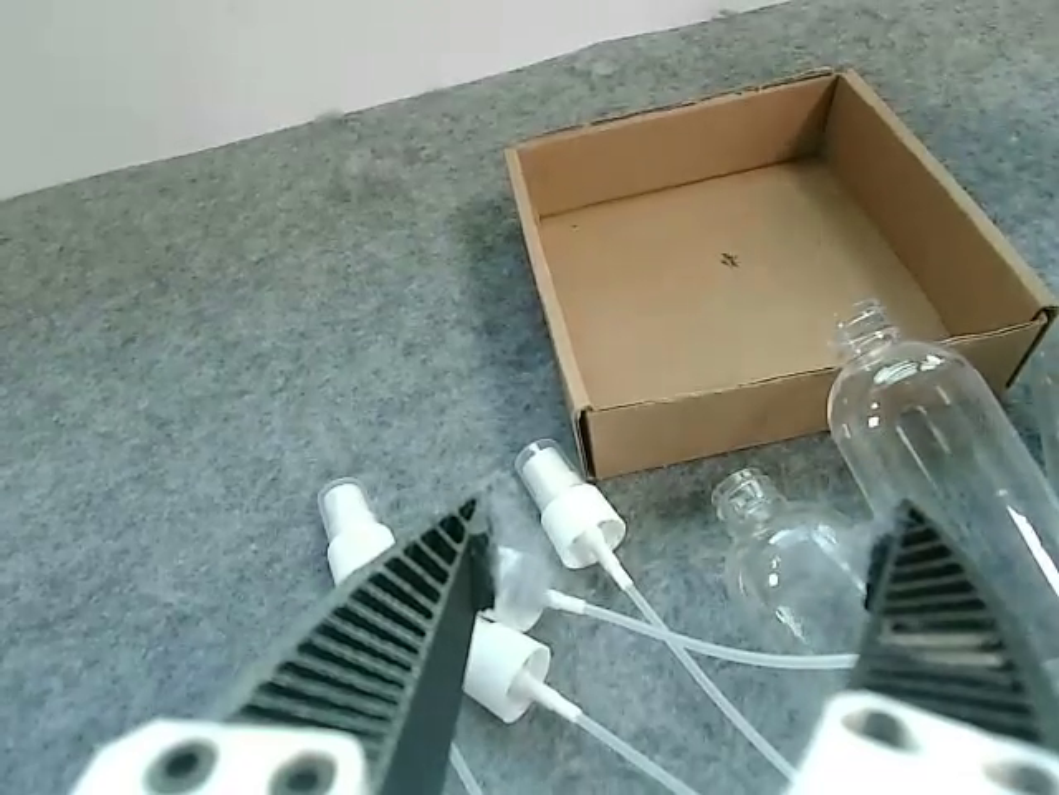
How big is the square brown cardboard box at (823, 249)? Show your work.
True span ~ 15.0 cm
Edge pixels: (547, 314), (982, 213)
Span in the image = sqrt((982 - 547)**2 + (314 - 213)**2) = 447 px
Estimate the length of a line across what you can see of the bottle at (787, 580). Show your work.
True span ~ 4.8 cm
Edge pixels: (785, 650), (791, 501)
Span in the image = sqrt((791 - 785)**2 + (650 - 501)**2) = 149 px
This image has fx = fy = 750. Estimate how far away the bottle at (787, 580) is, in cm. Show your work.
Distance = focal length * true span / span in the image = 750 * 4.8 / 149 = 24.2 cm
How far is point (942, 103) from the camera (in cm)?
36.3
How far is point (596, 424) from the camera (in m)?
0.231
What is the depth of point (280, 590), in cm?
25.0
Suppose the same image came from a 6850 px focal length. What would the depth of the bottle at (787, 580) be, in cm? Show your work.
Distance = focal length * true span / span in the image = 6850 * 4.8 / 149 = 220.7 cm
